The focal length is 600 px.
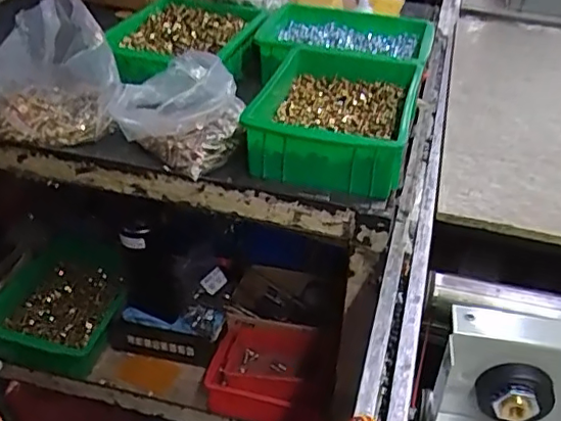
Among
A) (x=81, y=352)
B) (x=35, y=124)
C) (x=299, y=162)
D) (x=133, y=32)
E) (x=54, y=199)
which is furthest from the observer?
(x=54, y=199)

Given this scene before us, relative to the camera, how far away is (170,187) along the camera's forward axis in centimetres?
66.0

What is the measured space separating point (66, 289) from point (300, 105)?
56.2 cm

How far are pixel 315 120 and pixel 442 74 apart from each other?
368mm

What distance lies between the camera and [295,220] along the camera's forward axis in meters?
0.649

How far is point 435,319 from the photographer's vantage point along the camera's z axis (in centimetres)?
58.7

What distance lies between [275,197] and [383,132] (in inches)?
6.05

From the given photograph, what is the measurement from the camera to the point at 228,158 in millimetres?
699

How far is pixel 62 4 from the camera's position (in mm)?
732

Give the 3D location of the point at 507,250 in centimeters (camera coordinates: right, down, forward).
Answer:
(27.1, 4.8, 70.3)

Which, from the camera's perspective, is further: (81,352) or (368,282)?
(81,352)

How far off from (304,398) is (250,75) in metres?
0.469

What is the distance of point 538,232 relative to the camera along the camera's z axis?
61.1 centimetres

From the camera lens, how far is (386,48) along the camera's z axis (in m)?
0.881

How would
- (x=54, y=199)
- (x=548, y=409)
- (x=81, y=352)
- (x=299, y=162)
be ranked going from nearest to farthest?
(x=548, y=409), (x=299, y=162), (x=81, y=352), (x=54, y=199)

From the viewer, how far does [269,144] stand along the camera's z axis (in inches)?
25.19

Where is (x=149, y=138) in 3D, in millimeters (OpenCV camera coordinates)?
(-147, -81, 687)

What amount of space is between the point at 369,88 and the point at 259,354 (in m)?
0.432

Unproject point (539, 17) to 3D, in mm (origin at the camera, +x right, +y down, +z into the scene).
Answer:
(457, -341, 1038)

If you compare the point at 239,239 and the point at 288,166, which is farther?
the point at 239,239

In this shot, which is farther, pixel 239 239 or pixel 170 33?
pixel 239 239

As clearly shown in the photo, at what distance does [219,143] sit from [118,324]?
433mm

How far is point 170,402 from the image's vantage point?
895 millimetres
